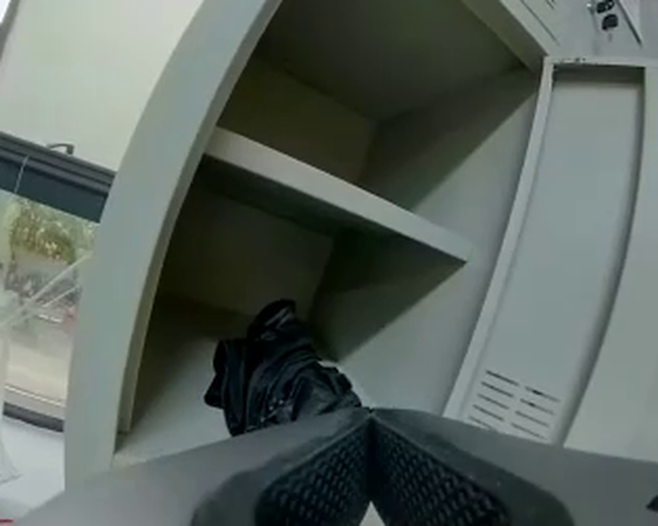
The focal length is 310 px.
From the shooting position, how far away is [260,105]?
0.54 m

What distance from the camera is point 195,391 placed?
0.877 feet

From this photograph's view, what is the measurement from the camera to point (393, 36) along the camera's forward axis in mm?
321

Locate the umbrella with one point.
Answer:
[280,372]

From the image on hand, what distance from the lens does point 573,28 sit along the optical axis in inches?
10.21

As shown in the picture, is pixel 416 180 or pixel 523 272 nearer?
pixel 523 272

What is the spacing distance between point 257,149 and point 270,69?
422mm

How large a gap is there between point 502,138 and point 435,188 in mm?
110

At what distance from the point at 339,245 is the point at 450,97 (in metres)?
0.32

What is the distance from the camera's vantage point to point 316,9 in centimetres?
32.1

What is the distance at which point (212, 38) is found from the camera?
14.7cm

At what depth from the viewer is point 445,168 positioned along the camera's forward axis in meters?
0.38

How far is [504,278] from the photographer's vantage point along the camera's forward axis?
24.4 centimetres

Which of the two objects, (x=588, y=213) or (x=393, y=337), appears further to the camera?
(x=393, y=337)

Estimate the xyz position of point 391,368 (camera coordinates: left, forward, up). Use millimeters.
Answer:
(-75, 369, -130)

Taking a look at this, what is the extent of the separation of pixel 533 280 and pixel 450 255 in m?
0.09

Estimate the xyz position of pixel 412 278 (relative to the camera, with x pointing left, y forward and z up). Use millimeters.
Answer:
(-103, 378, -19)

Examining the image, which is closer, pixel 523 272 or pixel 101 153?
pixel 523 272
